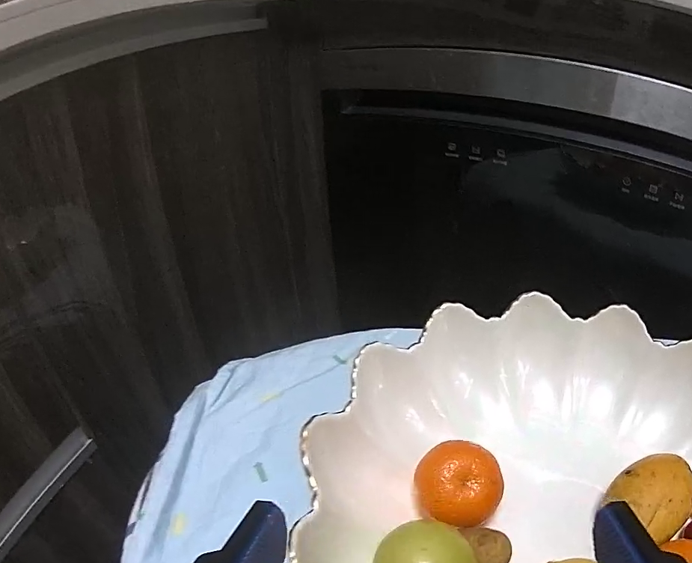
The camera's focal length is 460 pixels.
The spot at pixel 191,284 is more remote from the camera than the spot at pixel 660,379 by 26.4 centimeters.
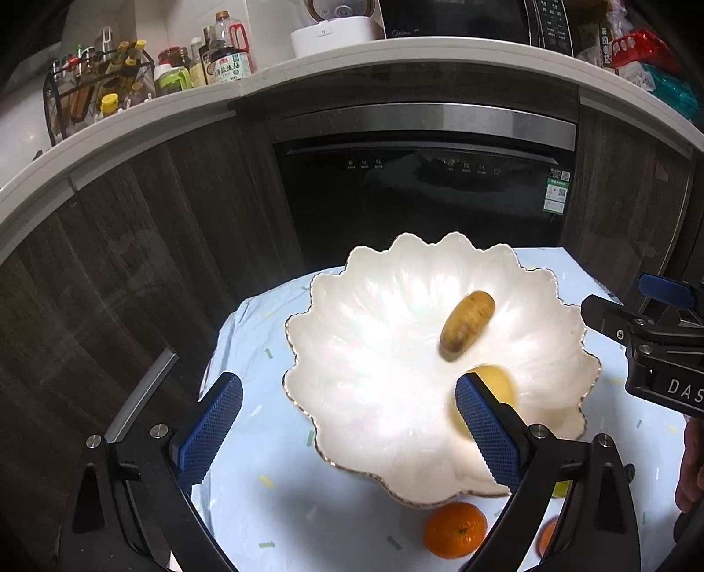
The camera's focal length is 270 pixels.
The spot at pixel 539,131 is more remote from the camera than the spot at pixel 280,449 by 7.8 centimeters.
